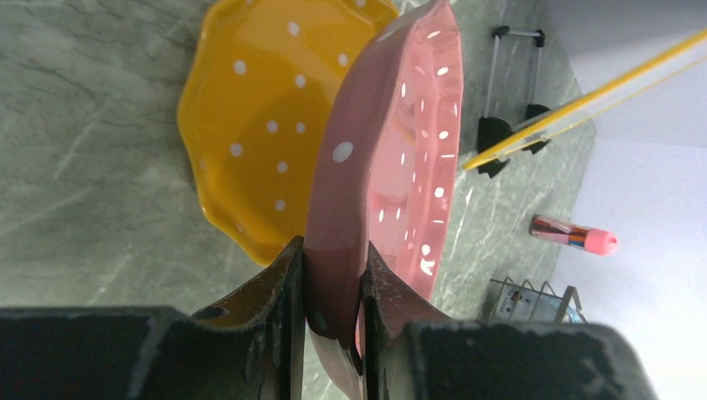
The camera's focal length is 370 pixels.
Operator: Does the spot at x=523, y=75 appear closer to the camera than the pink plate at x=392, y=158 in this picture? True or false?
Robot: False
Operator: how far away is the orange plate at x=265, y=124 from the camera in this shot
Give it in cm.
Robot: About 22.0 cm
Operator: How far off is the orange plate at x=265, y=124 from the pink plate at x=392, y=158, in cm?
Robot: About 8.1 cm
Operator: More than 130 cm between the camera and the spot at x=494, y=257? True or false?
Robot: False
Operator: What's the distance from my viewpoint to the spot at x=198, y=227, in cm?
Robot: About 21.5 cm
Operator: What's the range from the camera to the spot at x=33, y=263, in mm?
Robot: About 163 mm
